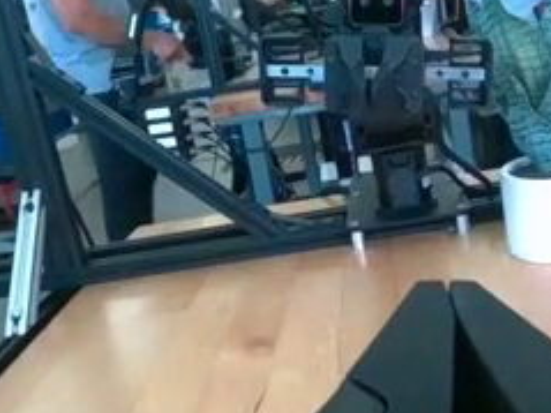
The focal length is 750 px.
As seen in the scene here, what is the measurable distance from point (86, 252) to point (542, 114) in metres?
0.490

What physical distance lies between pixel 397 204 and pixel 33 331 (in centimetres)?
36.5

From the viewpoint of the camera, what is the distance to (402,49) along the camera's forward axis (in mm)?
570

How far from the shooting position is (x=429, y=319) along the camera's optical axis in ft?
0.290

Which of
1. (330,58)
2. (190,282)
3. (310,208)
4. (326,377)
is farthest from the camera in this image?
(310,208)

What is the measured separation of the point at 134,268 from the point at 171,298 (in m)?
0.096

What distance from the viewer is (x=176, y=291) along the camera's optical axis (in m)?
0.737

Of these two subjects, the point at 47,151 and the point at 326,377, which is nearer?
the point at 326,377

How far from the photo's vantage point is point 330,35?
1.999 ft

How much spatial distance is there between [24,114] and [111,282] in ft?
0.616

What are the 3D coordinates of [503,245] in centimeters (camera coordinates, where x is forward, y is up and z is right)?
(66.5, -3.6, 21.0)

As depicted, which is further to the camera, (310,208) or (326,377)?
(310,208)

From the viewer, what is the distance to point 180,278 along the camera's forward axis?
0.770 meters

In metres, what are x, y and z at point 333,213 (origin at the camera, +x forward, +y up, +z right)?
(0.803, -0.007, 0.064)

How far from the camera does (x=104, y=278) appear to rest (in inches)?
31.69

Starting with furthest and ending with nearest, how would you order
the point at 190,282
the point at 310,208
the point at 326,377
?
1. the point at 310,208
2. the point at 190,282
3. the point at 326,377

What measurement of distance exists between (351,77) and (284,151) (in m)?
1.623

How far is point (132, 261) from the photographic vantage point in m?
0.799

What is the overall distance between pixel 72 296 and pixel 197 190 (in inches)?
6.54

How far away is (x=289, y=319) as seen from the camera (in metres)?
0.614

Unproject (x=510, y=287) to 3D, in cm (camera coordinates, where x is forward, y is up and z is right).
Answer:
(57.7, -6.4, 18.8)

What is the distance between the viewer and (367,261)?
70.1 cm
